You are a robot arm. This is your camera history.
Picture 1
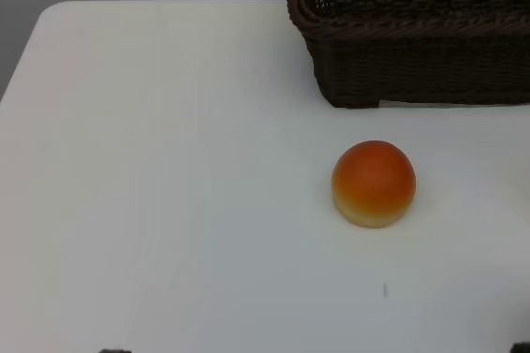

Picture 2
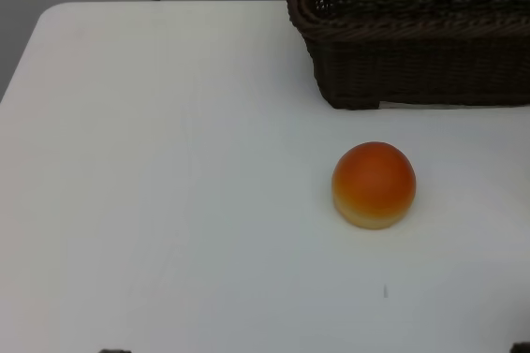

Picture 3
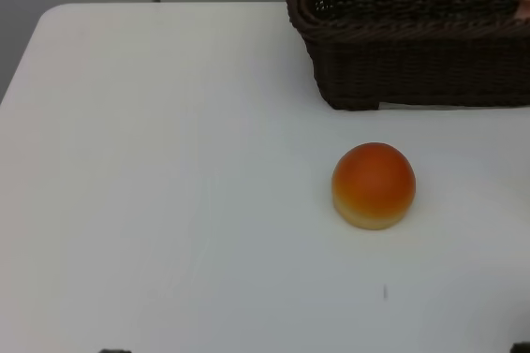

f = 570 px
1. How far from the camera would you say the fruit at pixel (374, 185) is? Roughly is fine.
Maybe 17 inches.
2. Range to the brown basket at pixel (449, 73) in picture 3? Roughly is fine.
Estimated at 19 inches.
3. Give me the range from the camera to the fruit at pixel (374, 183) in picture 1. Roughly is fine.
It's 17 inches away.
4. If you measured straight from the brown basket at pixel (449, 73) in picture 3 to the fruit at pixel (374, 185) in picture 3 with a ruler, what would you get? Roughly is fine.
Somewhere around 5 inches.
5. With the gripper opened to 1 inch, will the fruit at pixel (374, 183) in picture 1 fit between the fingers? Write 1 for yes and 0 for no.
0
